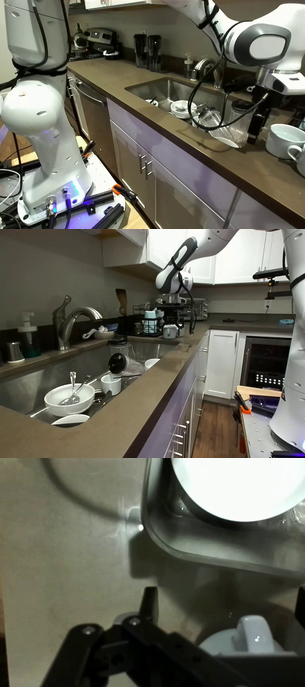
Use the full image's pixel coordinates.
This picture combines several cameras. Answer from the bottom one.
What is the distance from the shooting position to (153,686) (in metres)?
0.099

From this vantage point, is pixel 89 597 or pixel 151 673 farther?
pixel 89 597

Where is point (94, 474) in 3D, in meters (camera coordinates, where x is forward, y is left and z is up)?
(0.166, 0.036, 0.061)

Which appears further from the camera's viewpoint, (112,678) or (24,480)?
(112,678)

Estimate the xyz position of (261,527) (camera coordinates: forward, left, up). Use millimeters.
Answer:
(331, -143, 60)

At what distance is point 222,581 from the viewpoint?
0.597 feet

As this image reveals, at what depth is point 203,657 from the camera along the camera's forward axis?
0.277 feet

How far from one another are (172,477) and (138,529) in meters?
0.169

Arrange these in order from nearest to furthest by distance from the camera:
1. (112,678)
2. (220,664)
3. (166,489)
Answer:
(220,664)
(112,678)
(166,489)

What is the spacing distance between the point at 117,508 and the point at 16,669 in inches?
6.45

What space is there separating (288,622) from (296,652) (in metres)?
0.029

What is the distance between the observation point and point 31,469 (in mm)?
169

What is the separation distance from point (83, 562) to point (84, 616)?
0.143 feet

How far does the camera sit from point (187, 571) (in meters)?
0.182

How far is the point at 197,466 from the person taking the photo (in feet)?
0.861

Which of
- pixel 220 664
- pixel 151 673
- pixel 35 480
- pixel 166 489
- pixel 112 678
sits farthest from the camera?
pixel 166 489

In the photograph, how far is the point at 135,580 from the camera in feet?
0.622

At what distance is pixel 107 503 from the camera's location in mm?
172

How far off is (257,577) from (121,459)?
11.9 centimetres

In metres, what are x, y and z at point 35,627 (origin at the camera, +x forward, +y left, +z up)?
(0.214, 0.090, -0.043)

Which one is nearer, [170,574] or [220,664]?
[220,664]

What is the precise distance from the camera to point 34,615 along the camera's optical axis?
21.0 centimetres
